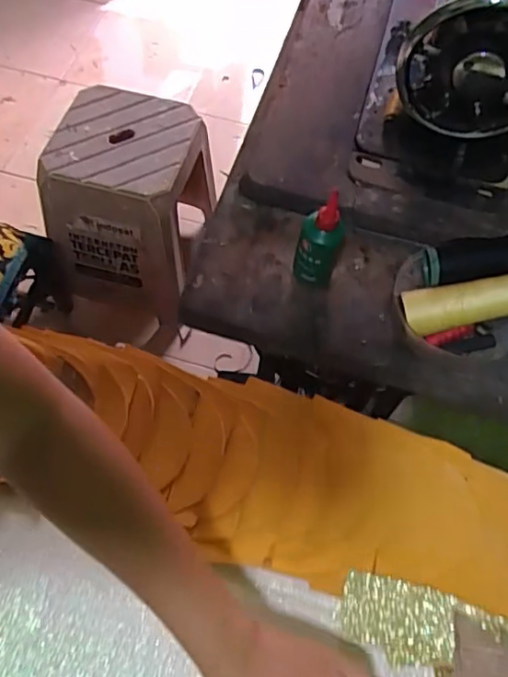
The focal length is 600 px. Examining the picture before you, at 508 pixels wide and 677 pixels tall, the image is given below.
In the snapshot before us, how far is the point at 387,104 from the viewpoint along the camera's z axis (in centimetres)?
74.0

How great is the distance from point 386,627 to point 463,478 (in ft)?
0.450

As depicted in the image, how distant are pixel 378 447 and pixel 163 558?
0.243 meters

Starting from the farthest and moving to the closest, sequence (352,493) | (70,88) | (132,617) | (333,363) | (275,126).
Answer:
(70,88) > (275,126) > (333,363) > (352,493) > (132,617)

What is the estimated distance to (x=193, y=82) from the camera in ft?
6.560

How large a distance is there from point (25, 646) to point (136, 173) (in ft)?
2.982

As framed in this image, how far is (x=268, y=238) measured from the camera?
682 millimetres

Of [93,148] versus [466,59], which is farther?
[93,148]

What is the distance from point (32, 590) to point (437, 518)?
338mm

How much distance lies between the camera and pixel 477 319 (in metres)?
0.581

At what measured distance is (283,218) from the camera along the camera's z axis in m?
0.694

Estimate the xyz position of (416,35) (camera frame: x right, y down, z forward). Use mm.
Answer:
(143, -270, 558)

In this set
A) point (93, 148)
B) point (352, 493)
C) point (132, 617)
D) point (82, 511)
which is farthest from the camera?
point (93, 148)

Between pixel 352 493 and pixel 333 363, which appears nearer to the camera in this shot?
pixel 352 493

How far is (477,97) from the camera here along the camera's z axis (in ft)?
1.982

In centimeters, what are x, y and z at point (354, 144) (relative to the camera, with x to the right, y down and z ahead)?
(11.7, -22.8, 72.9)

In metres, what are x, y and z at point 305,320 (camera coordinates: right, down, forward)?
(0.053, -0.018, 0.642)

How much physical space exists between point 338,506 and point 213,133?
161.0 cm

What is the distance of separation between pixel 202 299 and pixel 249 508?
0.234 meters

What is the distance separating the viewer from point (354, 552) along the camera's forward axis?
19.98 inches

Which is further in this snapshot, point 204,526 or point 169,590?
point 204,526

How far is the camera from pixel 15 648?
17.96 inches

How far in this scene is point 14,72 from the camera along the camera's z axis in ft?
6.341
